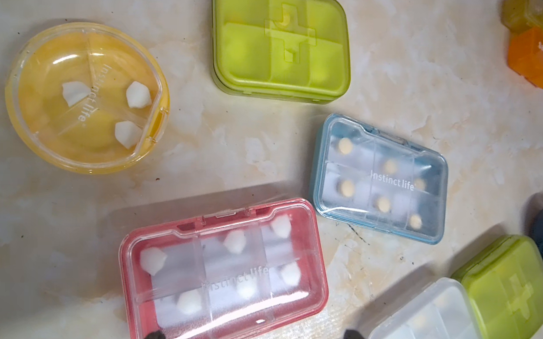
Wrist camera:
> Looking at this photo, is the point at (304, 132) farther from the camera than the point at (112, 68)?
yes
> Can you see whether the point at (453, 137) or the point at (287, 191) is farther from the camera?
the point at (453, 137)
> How far is the point at (1, 218) from where the picture was taken? Round it.
approximately 13 cm
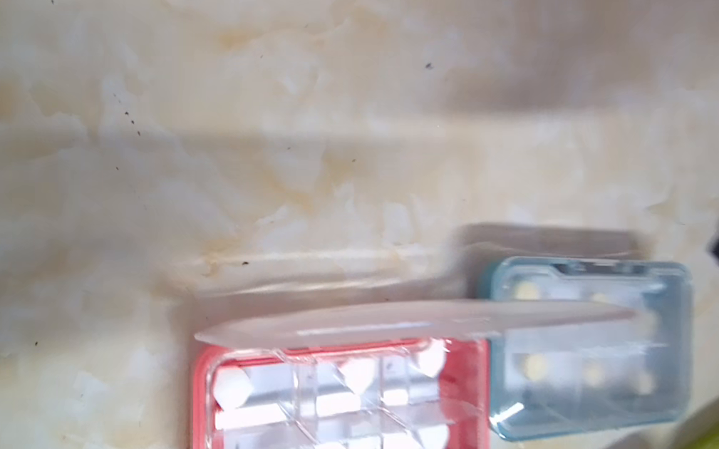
> Looking at this photo, is the point at (597, 48) farther from the camera than the point at (34, 433)?
yes
> Can you see whether the point at (85, 447) or the point at (329, 172) is farther from the camera?
the point at (329, 172)
> How far is the point at (199, 313) from where the picture was taken? Round it.
approximately 16 cm
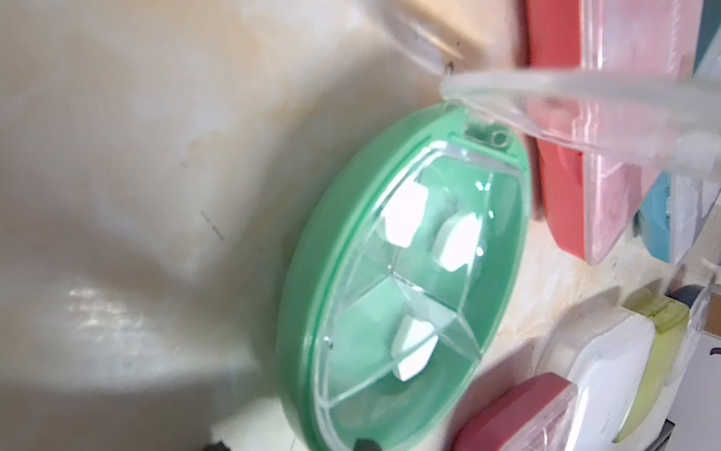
> Looking at this photo, is the point at (114, 317) farther from the camera than the point at (647, 21)?
no
> Can you see whether the point at (207, 320) or the point at (447, 56) is farther from the camera?
the point at (447, 56)
> How far is the point at (647, 28) from where the picture was taken? Round it.
approximately 14 cm
